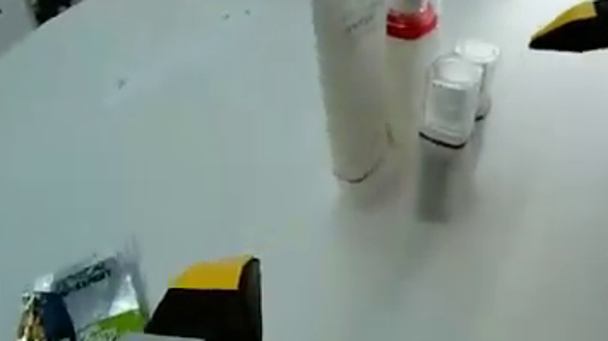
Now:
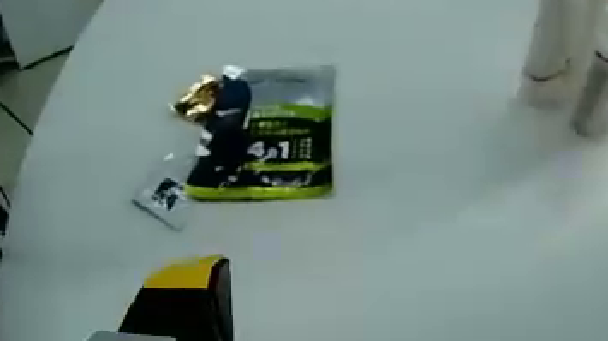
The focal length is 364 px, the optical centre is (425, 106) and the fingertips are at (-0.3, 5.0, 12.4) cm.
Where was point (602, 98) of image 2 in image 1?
[448, 182]
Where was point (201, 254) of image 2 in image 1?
out of view
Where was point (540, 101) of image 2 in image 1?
[370, 197]
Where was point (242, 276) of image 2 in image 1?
out of view
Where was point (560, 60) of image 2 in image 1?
[377, 146]
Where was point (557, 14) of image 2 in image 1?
[353, 102]
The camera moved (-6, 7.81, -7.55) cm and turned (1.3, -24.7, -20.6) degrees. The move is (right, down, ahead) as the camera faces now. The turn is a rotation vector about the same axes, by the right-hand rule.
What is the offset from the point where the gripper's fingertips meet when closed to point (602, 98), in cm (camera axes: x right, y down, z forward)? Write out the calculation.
Match in image 1: (448, 182)
Lens distortion: large, but it mostly cancels out here
Without the rotation = (448, 182) rotated by (-1.3, 24.7, 20.6) degrees = (582, 234)
Parallax in y = 234 - 98 = 136 px
Pixels from centre = 234 - 106 = 128 px
Depth = (focal length · move down - pixels from centre · move ahead) / parallax = (364 · 7.81 - 128 · (-7.55)) / 136 = (2842.84 - (-966.4)) / 136 = 3809.24 / 136 = 28.0 cm
Right of the camera ≈ 14.8 cm
Down from the camera ≈ -0.7 cm
From the fingertips = (right, down, depth) - fingertips = (14.8, -0.7, 28.0) - (-0.3, 5.0, 12.4) = (15.1, -5.7, 15.6) cm
If I closed now, would that point be between the fingertips? no
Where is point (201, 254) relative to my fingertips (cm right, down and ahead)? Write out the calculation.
Match in image 1: out of view, so can't triangulate
Depth ≈ 19.0 cm
Right of the camera ≈ -14.7 cm
Down from the camera ≈ 9.7 cm
From the fingertips = (right, down, depth) - fingertips = (-14.7, 9.7, 19.0) - (-0.3, 5.0, 12.4) = (-14.4, 4.7, 6.6) cm
If I closed now, would that point be between the fingertips? no
